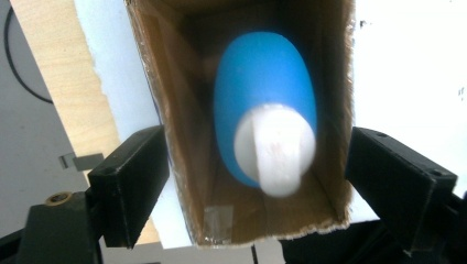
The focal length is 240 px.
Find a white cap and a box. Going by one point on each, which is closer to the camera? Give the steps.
White cap: at (274, 144), depth ≈ 8.8 cm
Box: at (316, 22), depth ≈ 14.3 cm
Depths: 8.8 < 14.3
Answer: white cap
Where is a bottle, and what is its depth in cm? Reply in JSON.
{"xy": [264, 106], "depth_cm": 9.6}
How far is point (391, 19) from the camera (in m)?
0.253
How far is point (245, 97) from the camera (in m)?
0.106
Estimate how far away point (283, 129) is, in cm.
8.7
